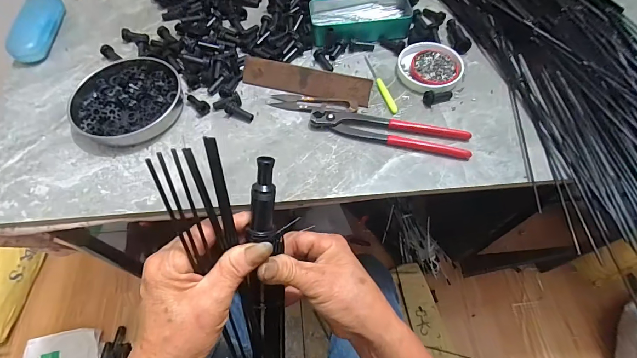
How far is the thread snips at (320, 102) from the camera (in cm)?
43.7
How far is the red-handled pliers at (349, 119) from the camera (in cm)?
41.2
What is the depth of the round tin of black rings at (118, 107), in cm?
43.9
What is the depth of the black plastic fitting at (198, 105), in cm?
44.2
